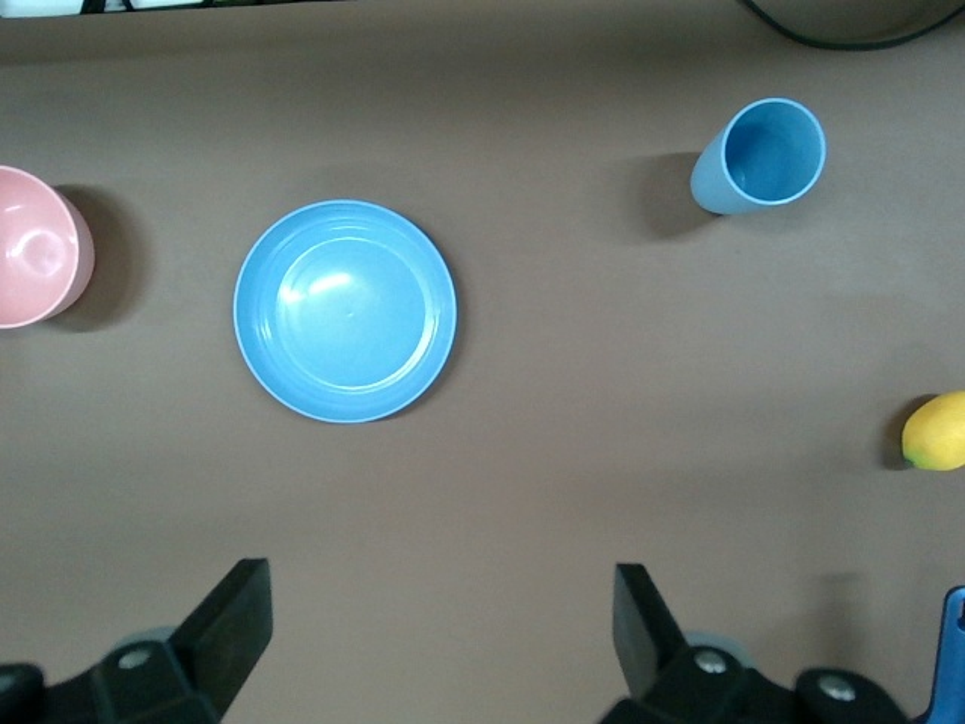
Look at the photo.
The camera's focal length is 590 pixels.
How far ahead, along the approach direction, is the blue dish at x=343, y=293 from the gripper fingers, in cm? Roughly is fine.
about 38 cm
what correction lines the end effector up with the blue dish? horizontal and vertical
Answer in cm. Roughly is fine.
left: 12 cm / up: 8 cm
